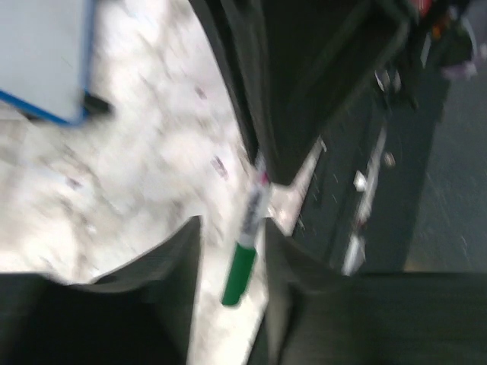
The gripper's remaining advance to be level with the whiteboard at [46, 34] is 17 centimetres.
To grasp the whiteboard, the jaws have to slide left.
